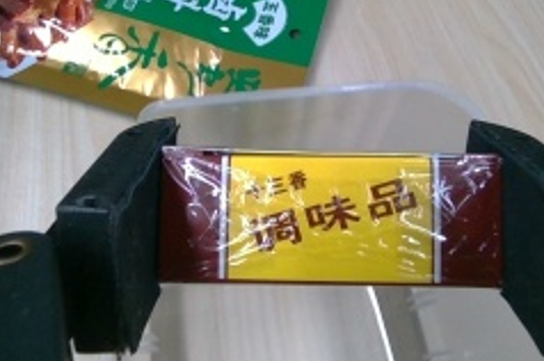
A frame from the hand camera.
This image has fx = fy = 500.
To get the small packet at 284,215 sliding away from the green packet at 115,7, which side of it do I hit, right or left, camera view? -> Left
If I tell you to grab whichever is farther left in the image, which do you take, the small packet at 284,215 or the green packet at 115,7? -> The green packet
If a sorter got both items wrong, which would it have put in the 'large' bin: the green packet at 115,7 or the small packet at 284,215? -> The small packet
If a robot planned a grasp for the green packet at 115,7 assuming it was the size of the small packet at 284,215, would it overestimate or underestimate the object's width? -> Underestimate
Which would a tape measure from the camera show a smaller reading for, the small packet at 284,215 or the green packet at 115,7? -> The small packet
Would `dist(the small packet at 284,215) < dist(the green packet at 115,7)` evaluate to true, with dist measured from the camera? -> Yes
